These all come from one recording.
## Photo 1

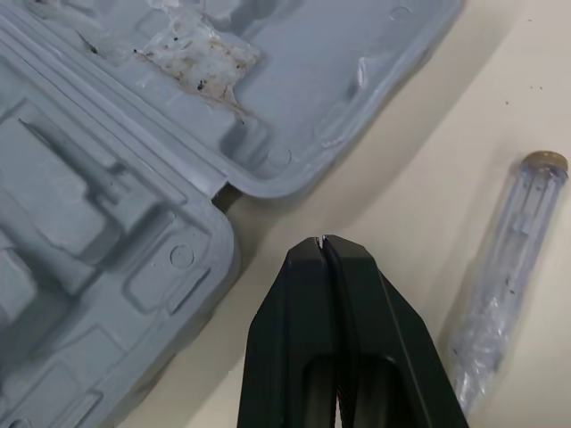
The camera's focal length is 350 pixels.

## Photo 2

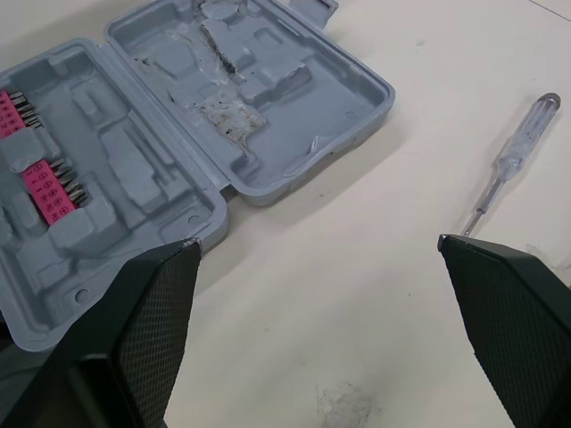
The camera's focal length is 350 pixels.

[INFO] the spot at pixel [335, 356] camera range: 7 inches.
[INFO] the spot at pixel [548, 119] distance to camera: 9 inches.
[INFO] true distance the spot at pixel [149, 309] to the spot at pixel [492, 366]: 3 inches.
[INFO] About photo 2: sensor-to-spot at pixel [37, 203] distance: 8 inches.
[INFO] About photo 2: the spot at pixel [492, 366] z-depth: 3 inches.
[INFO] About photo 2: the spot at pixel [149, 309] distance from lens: 3 inches.
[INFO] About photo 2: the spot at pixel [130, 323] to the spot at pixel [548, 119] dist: 11 inches.
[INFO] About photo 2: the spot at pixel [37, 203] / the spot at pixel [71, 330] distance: 7 inches.
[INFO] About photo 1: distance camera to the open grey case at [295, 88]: 5 inches.
